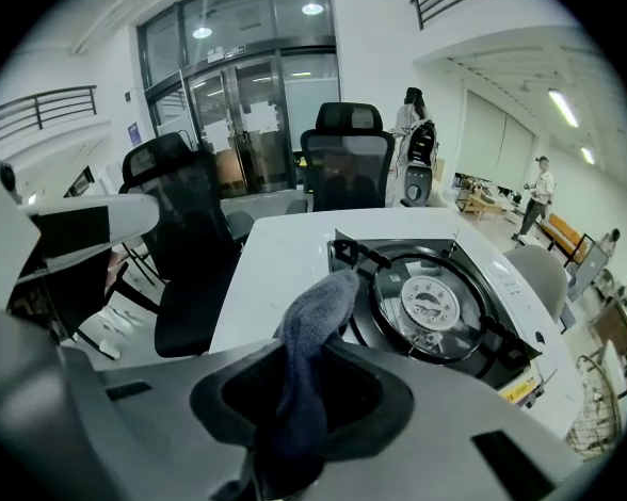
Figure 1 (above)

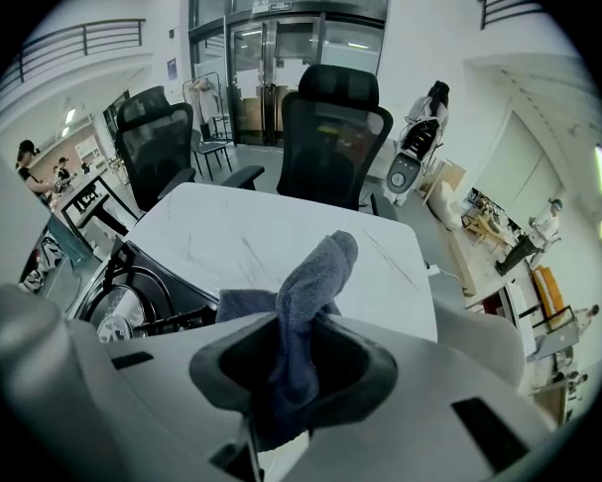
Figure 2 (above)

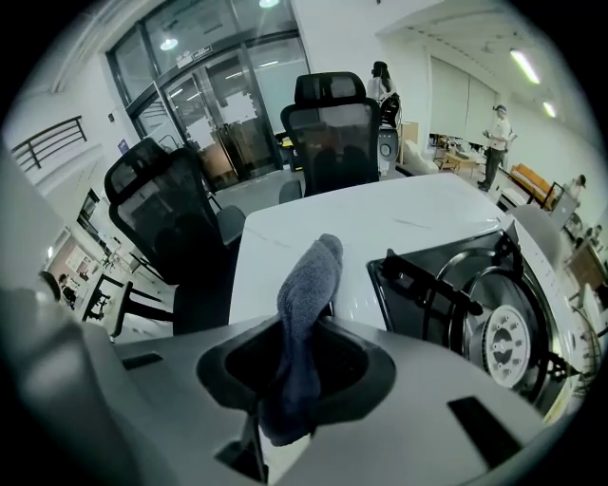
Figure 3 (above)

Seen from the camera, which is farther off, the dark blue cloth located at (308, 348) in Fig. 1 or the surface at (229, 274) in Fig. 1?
the surface at (229, 274) in Fig. 1
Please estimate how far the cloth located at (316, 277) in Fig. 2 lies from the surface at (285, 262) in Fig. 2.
15.5 cm
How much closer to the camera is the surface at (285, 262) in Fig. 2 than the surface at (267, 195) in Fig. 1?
270.8 cm
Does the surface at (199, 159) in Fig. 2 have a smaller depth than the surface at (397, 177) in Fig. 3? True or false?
false
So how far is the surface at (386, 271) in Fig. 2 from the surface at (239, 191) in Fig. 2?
38.7 cm
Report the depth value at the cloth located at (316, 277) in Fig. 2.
10.2 cm
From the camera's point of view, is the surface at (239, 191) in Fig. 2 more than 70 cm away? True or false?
false
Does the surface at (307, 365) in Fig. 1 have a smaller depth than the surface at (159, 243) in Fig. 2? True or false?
true
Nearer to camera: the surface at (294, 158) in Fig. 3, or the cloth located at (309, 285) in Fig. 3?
the cloth located at (309, 285) in Fig. 3
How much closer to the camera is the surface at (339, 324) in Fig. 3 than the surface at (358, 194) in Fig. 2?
65.1 cm
